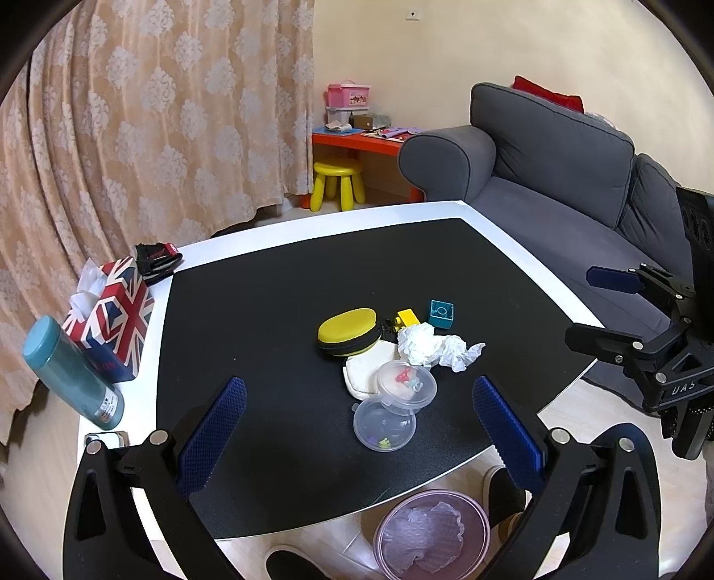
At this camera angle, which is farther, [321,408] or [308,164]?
[308,164]

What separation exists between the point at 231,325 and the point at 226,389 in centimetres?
29.3

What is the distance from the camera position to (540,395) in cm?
28.4

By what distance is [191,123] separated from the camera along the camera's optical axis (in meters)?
0.756

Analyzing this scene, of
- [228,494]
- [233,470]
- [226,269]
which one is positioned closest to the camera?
[228,494]

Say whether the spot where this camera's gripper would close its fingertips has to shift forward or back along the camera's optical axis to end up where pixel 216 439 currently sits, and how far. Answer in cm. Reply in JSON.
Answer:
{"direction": "back", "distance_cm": 5.3}

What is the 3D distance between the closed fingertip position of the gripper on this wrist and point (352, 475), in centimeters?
16.3

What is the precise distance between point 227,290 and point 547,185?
4.024 ft

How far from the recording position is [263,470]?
223 mm

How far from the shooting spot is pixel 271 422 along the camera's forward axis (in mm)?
262

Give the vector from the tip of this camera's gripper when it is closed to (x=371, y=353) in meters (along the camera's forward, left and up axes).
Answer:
(0.174, -0.014, -0.023)

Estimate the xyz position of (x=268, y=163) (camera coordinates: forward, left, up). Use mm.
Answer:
(1172, 447, 685)

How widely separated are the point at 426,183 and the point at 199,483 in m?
0.836

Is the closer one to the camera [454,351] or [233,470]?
[233,470]

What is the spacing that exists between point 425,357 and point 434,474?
126 millimetres

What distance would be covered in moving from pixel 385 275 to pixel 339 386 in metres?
0.211

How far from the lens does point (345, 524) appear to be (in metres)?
0.501

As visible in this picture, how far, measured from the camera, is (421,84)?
1188 mm

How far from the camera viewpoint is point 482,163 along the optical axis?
0.755 m

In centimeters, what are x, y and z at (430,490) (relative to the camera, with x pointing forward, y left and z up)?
(39.9, -12.8, -34.1)

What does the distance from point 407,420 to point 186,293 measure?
392 mm

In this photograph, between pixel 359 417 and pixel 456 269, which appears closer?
pixel 359 417

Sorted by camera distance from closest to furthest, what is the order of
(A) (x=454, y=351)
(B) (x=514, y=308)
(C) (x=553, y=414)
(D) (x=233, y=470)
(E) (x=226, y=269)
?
(D) (x=233, y=470) < (A) (x=454, y=351) < (B) (x=514, y=308) < (E) (x=226, y=269) < (C) (x=553, y=414)

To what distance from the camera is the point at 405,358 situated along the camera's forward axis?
29.4 centimetres

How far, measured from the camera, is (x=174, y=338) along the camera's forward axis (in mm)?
329

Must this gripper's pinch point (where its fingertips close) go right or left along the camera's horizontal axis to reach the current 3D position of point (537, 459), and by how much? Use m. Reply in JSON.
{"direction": "right", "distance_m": 0.051}

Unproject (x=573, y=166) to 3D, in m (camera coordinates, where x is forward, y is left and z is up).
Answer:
(0.766, -0.881, 0.561)
